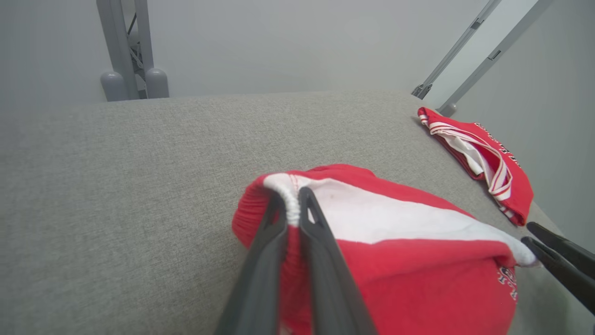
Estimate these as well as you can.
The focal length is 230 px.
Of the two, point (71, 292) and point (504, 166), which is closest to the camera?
Point (71, 292) is closest.
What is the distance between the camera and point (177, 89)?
Maybe 20.1 inches.
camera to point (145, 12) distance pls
Around 14.6 inches.
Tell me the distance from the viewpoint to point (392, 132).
Roughly 13.1 inches.
